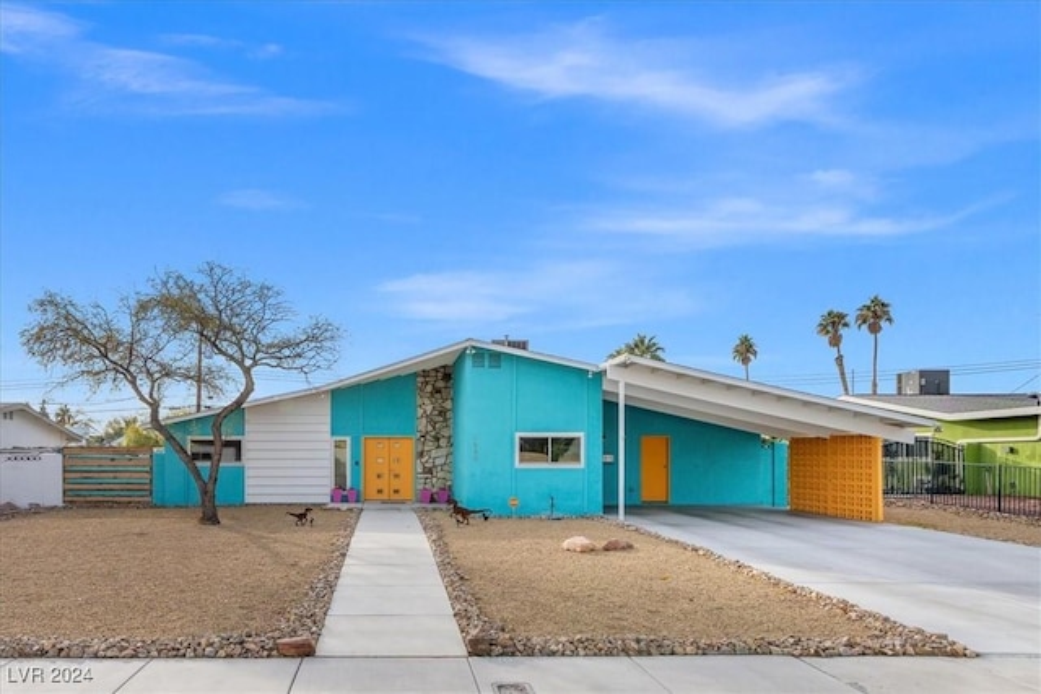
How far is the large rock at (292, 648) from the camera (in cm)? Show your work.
Opposite edges: (275, 647), (315, 646)
Actual size ~ 30.5 cm
Size in the image = sqrt((315 - 275)**2 + (647 - 646)**2) = 40 px
Focal length ~ 880 px
Depth = focal length * actual size / size in the image = 880 * 30.5 / 40 = 671.0 cm
